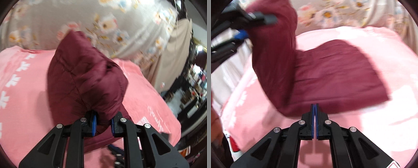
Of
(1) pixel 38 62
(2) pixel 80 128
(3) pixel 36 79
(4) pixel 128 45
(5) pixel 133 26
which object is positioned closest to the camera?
(2) pixel 80 128

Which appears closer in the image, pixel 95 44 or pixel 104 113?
pixel 104 113

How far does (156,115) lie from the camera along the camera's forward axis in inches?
15.67

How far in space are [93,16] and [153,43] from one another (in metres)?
0.677

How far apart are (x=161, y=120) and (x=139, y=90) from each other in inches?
11.32

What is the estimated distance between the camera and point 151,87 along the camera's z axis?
2.214 ft

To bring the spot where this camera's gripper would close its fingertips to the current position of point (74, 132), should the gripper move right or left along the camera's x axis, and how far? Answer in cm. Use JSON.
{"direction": "left", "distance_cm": 2.5}

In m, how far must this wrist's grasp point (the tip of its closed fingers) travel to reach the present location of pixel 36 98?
0.319

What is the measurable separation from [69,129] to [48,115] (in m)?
0.243

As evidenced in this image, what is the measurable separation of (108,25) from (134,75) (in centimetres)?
52.6

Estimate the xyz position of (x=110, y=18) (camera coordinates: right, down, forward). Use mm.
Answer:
(53, -525, 476)

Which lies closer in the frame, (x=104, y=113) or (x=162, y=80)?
(x=104, y=113)

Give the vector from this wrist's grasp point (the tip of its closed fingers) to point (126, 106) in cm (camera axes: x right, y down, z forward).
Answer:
(11.9, 8.5, 26.0)

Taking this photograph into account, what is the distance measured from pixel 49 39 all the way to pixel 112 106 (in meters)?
0.690

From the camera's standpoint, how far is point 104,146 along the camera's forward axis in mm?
194

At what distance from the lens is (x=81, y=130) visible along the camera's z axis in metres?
0.061

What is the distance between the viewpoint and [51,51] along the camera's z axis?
52.8 cm

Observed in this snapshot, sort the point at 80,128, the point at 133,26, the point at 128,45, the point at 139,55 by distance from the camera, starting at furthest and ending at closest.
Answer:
the point at 139,55 → the point at 128,45 → the point at 133,26 → the point at 80,128

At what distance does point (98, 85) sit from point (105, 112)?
0.030m

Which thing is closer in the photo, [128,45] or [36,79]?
[36,79]

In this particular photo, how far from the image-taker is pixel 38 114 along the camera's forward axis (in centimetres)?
20.7

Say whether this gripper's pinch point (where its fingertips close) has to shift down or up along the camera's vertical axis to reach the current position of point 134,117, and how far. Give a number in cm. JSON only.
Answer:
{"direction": "down", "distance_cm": 12.9}

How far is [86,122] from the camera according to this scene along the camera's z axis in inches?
2.89

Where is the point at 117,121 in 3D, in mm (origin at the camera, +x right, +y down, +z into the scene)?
(15, 41, 79)

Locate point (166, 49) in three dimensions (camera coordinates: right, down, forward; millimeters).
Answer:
(729, -390, 627)

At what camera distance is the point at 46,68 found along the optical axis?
0.410 m

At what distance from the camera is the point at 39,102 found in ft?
0.804
